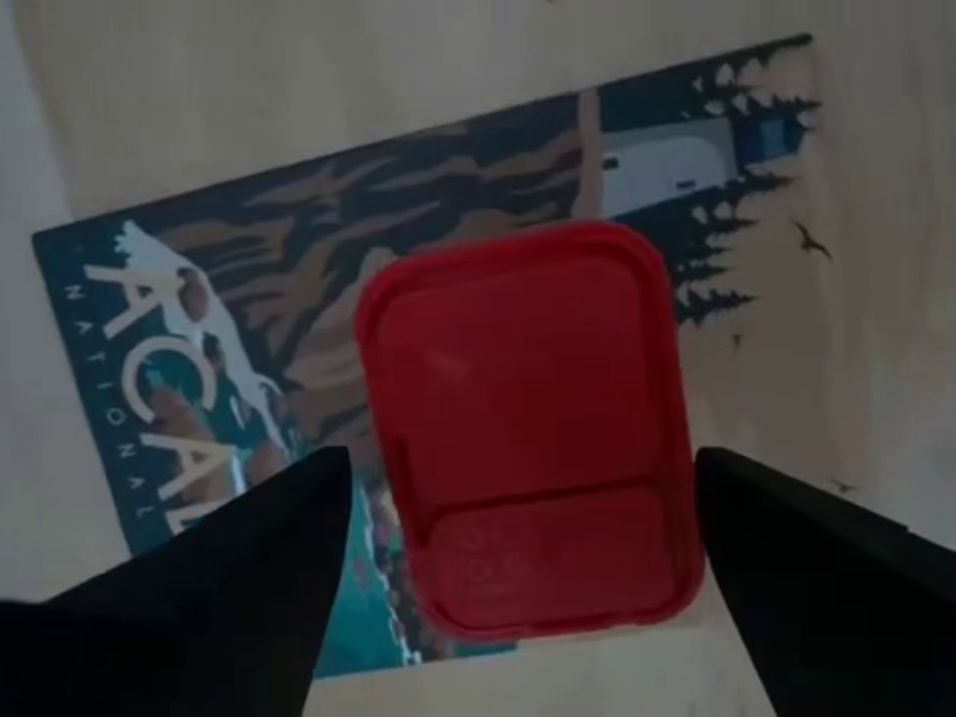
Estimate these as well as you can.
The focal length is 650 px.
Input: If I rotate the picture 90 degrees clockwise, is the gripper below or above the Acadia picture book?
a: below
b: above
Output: a
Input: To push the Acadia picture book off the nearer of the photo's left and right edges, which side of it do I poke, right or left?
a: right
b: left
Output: a
